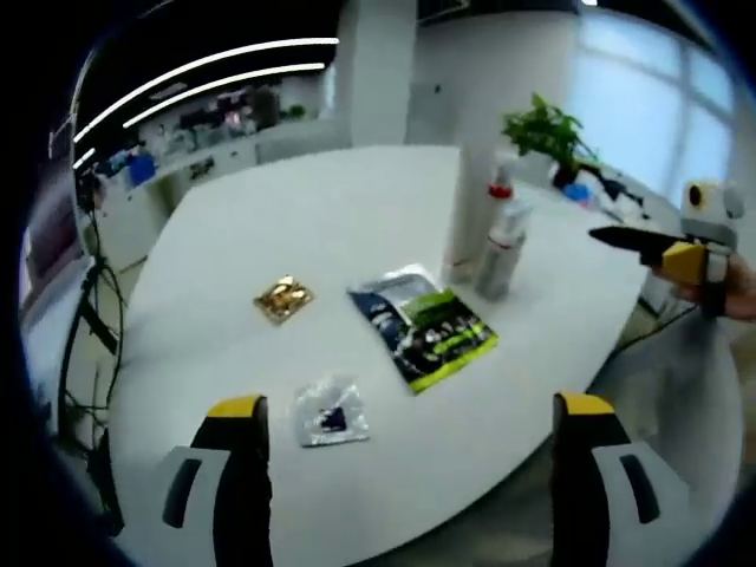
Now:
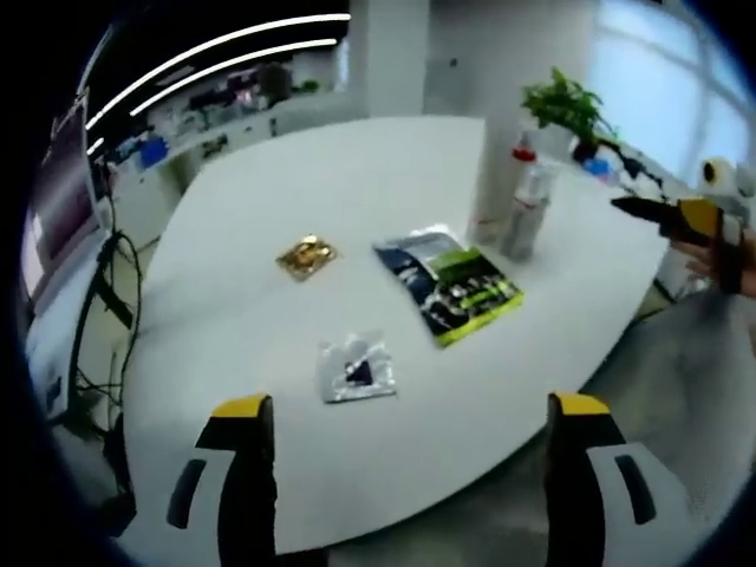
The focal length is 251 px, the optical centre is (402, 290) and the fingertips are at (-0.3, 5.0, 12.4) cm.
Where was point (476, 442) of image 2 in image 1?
[451, 482]
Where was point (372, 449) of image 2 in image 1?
[349, 490]
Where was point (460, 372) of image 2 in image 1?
[433, 417]
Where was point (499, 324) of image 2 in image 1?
[472, 367]
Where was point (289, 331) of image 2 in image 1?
[266, 375]
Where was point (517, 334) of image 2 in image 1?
[492, 377]
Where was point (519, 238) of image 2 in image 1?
[495, 276]
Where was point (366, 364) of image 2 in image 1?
[340, 410]
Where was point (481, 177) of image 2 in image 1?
[456, 215]
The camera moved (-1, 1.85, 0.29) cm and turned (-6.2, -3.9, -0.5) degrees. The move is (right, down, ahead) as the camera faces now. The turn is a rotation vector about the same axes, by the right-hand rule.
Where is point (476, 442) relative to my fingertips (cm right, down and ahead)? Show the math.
In image 1: (451, 482)
Lens distortion: too large to triangulate
Depth ≈ 16.2 cm
Right of the camera ≈ 5.8 cm
Down from the camera ≈ 11.7 cm
Offset = (right, down, depth) − fingertips = (5.8, 11.7, 16.2) − (-0.3, 5.0, 12.4) = (6.1, 6.7, 3.8) cm
If I closed now, would that point be between the fingertips? no
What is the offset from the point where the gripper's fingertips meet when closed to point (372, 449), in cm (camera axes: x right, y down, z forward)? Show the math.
In image 1: (349, 490)
Lens distortion: too large to triangulate
Depth ≈ 16.0 cm
Right of the camera ≈ -2.2 cm
Down from the camera ≈ 11.9 cm
Offset = (right, down, depth) − fingertips = (-2.2, 11.9, 16.0) − (-0.3, 5.0, 12.4) = (-1.9, 6.9, 3.6) cm
If I closed now, would that point be between the fingertips? no
